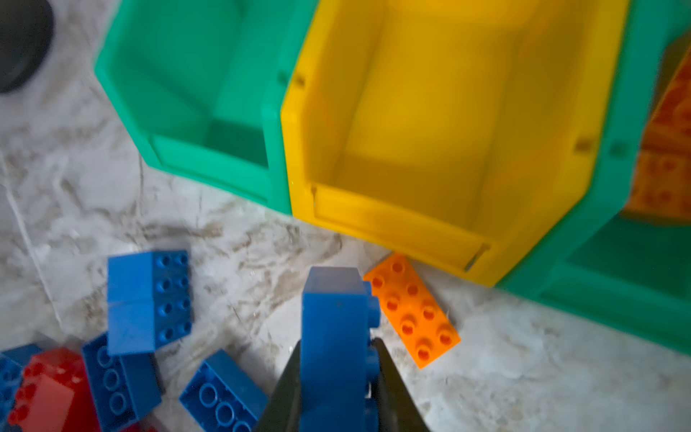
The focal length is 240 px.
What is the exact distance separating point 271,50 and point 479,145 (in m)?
0.187

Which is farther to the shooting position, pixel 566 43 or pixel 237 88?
pixel 237 88

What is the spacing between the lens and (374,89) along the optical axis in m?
0.185

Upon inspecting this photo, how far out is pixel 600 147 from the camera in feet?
0.286

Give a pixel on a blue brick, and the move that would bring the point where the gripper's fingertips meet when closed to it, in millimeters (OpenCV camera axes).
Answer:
(332,318), offset (-3, -22, -24)

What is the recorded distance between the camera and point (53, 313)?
21.9 centimetres

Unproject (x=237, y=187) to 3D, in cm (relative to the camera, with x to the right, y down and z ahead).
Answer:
(-6.9, -1.7, 16.1)

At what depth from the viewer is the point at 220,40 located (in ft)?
0.646

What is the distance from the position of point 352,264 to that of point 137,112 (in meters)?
0.171

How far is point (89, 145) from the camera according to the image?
235mm

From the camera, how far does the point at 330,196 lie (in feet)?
0.447

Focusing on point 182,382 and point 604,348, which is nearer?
point 604,348

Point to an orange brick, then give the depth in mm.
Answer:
(411, 310), 157 mm

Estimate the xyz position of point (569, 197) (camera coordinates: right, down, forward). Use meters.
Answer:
(0.086, -0.006, 0.090)

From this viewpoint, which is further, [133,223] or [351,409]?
[133,223]

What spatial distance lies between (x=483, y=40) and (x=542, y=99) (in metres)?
0.092

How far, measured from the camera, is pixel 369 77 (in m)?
0.187

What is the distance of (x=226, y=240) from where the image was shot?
19.6 centimetres

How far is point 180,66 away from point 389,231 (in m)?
0.183
